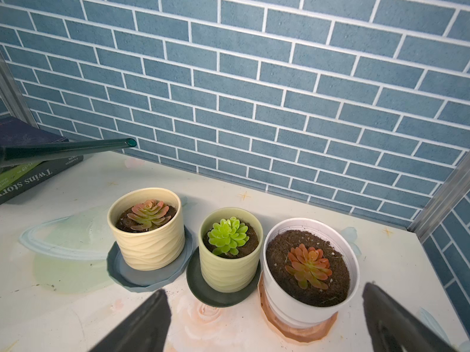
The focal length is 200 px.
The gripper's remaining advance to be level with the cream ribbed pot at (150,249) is seventeen centimetres.
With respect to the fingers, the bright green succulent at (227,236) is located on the left.
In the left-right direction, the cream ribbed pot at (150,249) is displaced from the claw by seventeen centimetres to the left.
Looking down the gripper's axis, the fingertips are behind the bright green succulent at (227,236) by eighteen centimetres.
